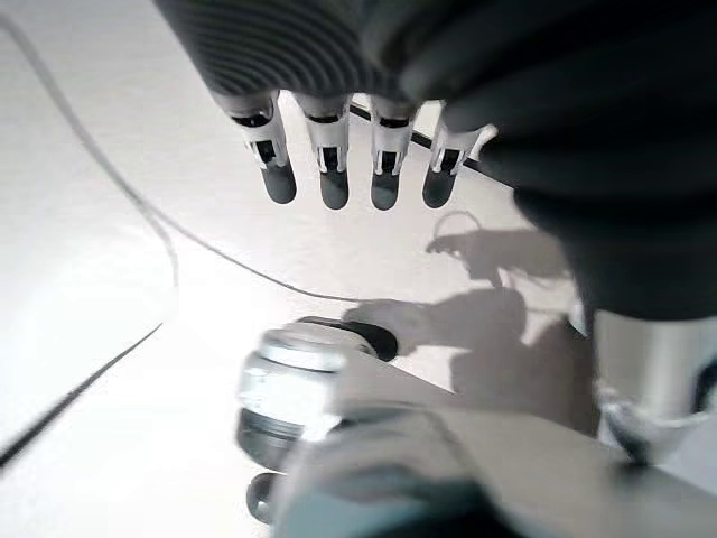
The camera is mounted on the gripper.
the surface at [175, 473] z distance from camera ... 531 millimeters
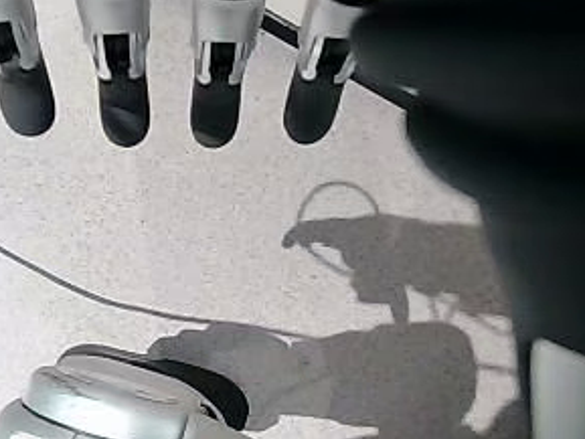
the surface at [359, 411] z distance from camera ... 656 millimeters
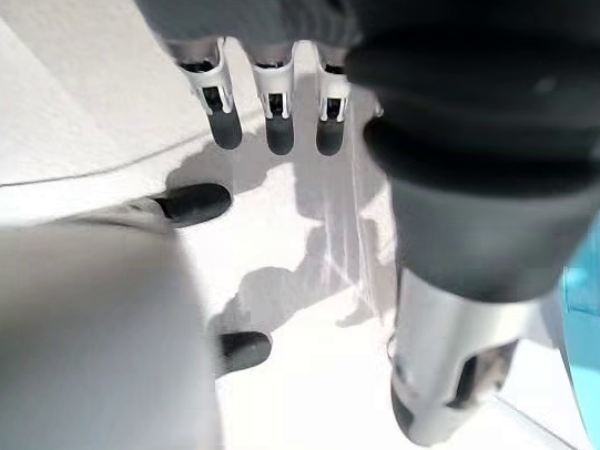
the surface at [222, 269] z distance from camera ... 609 millimeters
